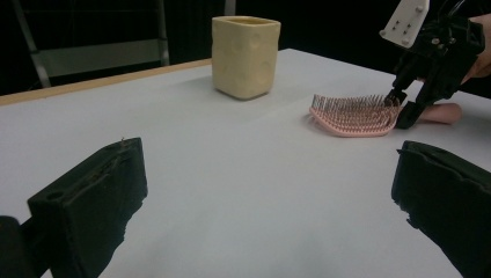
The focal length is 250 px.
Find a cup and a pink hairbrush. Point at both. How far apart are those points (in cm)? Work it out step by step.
Cup: at (246, 35), depth ≈ 33.5 cm
Pink hairbrush: at (360, 116), depth ≈ 34.3 cm
Gap across the image ≈ 19.0 cm
Depth gap = 34.3 − 33.5 = 0.8 cm
Straight-line distance = √(gap across the image² + depth gap²) = √(19.0² + 0.8²) = 19.0 cm
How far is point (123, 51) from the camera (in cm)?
166.3
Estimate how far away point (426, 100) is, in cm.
31.2
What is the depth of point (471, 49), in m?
0.274
